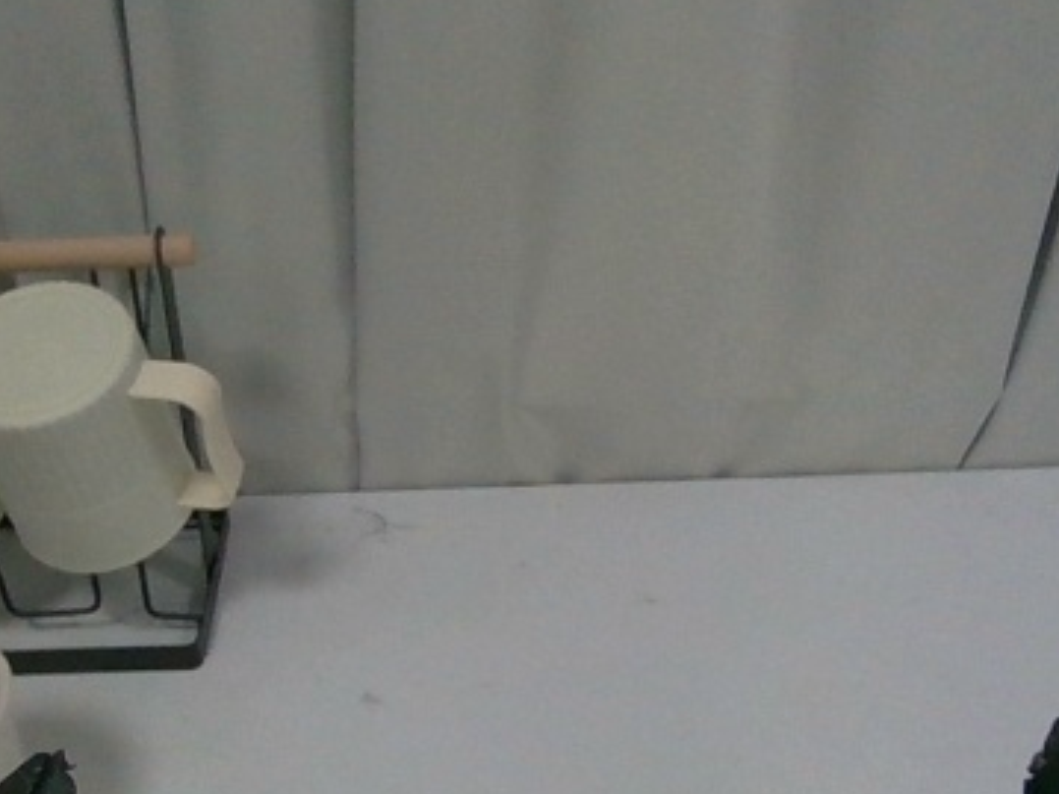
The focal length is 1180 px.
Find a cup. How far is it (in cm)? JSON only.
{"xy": [57, 394], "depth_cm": 42.2}
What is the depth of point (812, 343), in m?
0.593
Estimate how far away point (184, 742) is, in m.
0.484
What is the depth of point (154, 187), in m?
0.527
